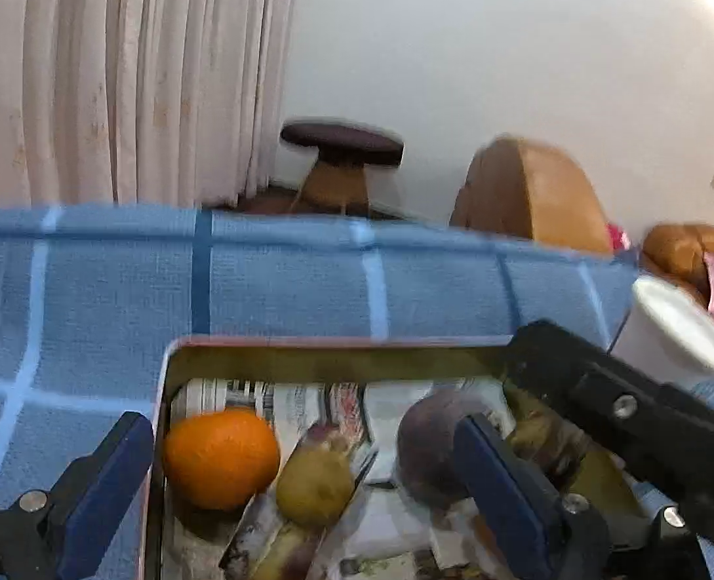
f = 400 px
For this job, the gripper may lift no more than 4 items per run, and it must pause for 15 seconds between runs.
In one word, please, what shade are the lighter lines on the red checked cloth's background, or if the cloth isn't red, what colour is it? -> Blue
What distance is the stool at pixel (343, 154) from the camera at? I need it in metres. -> approximately 1.859 m
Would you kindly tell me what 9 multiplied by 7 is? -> It is 63
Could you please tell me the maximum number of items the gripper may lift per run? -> The gripper may lift at most 4 items per run.
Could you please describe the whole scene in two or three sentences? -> A box lined with newspaper holds several fruit-like items, including an orange one, a yellow-green one and a dark purple one, with dark gripper fingers reaching in. The box rests on a blue checked cloth with a white cup to its right. Behind it are pale curtains, a dark-topped stool and brown furniture against a light wall.
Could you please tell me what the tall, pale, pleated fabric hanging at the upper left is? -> A curtain
